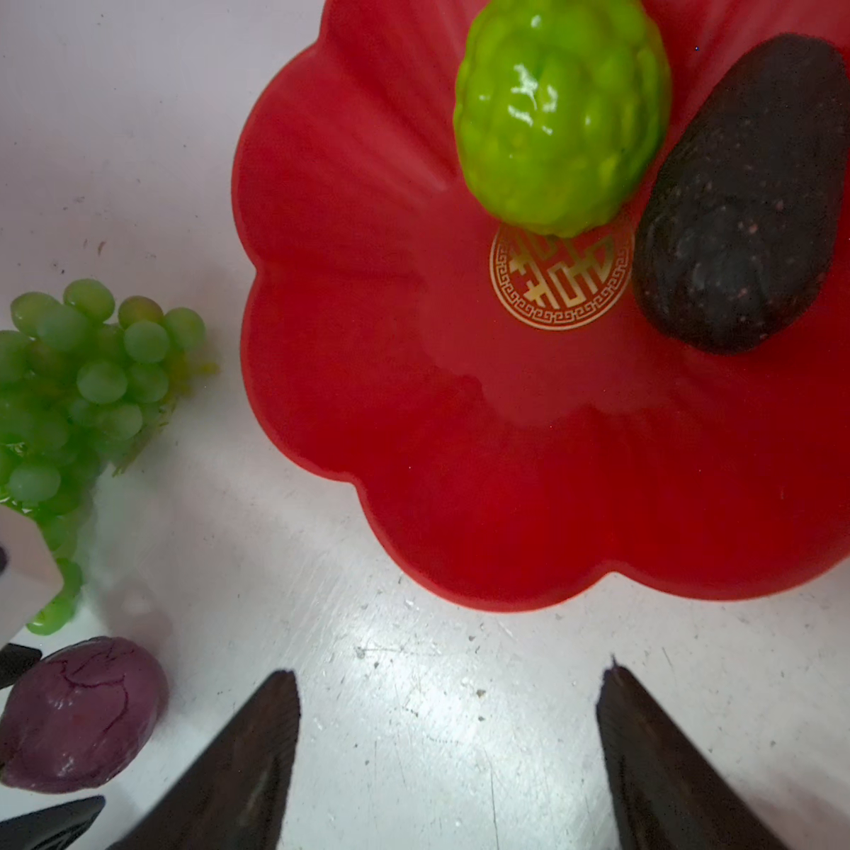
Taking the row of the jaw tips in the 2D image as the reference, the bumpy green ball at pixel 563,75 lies above it.
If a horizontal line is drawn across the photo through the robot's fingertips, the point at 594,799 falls below it.
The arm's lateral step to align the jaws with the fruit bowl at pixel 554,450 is 3.8 cm to the right.
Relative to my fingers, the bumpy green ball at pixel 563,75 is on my right.
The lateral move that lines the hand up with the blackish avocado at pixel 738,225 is 8.2 cm to the right.
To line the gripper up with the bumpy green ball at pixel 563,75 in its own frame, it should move 3.3 cm to the right and 11.3 cm up.
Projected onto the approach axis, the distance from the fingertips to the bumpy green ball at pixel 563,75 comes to 11.8 cm.
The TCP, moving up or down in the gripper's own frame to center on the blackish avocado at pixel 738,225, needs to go 7.4 cm up.
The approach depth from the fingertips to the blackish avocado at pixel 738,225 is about 8.7 cm.
